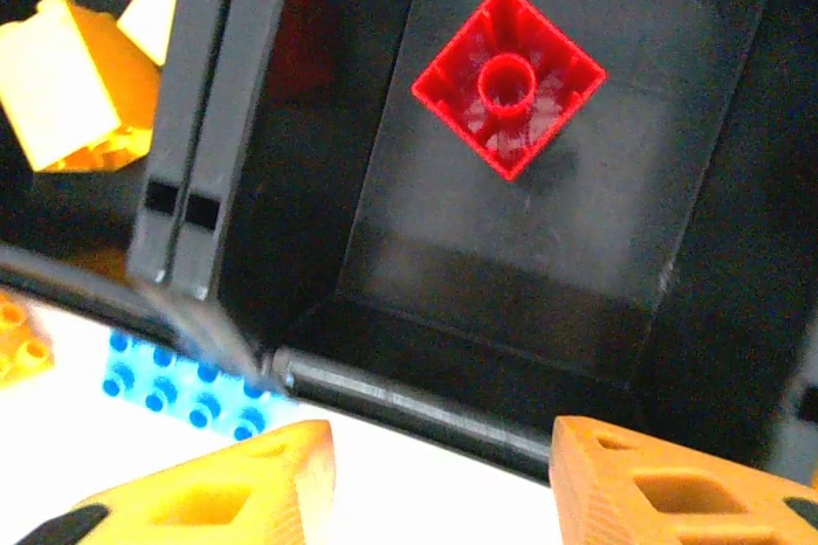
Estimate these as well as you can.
Would a rightward swipe starting at the long blue lego at [147, 374], as seen by the camera, head toward the red lego at [510, 78]?
A. yes
B. no
Answer: A
If columns are counted from the image's right edge, is the long blue lego at [147, 374]'s column number minus the red lego at [510, 78]'s negative or positive?
A. negative
B. positive
Answer: B
